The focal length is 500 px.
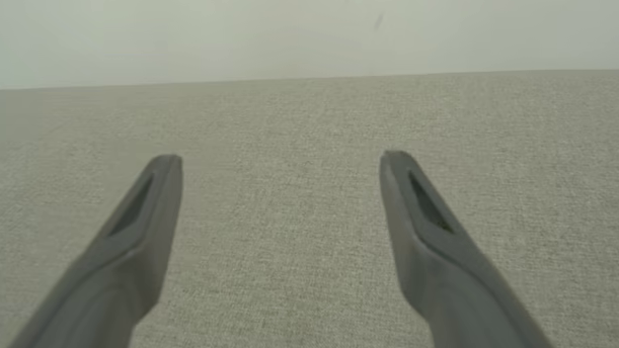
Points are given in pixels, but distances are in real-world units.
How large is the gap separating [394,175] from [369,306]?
124mm

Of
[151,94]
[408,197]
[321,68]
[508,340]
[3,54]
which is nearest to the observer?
[508,340]

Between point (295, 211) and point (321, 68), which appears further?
point (321, 68)

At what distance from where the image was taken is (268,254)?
243 mm

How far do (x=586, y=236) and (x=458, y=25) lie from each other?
0.38m

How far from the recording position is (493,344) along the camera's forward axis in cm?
6.8

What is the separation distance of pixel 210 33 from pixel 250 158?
1.186ft

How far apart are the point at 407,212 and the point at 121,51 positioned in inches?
26.35

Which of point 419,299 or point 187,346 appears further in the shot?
point 187,346

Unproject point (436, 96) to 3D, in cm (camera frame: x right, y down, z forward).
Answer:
(9.6, -5.9, 37.2)

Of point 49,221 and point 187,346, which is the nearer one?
point 187,346

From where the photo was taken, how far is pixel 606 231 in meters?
0.23

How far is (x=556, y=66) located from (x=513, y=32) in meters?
0.06

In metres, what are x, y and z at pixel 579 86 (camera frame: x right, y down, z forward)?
(0.198, -0.064, 0.360)

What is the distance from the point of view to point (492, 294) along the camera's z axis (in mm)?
74

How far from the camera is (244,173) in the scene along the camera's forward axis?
30.8cm

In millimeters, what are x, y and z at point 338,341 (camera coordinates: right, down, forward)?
(12, 67, 200)

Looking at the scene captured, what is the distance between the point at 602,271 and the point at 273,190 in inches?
6.59

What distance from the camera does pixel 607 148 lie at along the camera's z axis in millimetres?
282

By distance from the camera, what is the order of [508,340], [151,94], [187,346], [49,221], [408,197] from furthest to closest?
[151,94] → [49,221] → [187,346] → [408,197] → [508,340]

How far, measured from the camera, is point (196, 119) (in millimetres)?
385

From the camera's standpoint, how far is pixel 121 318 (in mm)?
77

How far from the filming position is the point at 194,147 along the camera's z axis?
34.4cm
